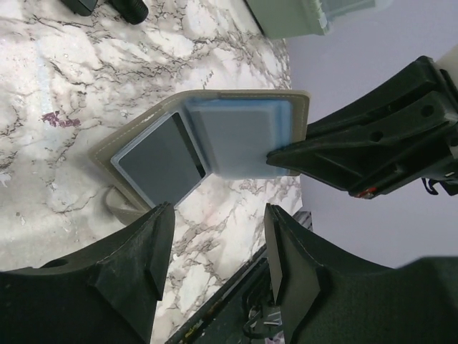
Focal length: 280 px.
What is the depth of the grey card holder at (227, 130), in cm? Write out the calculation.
True size ~ 14.0 cm
Edges: (104, 172), (307, 113)
Size in the image = sqrt((307 - 104)**2 + (172 - 113)**2) = 211 px
Depth = focal length * true size / size in the image = 280 * 14.0 / 211 = 18.6 cm
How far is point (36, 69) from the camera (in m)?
0.175
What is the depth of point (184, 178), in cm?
23.9
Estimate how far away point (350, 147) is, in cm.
21.2
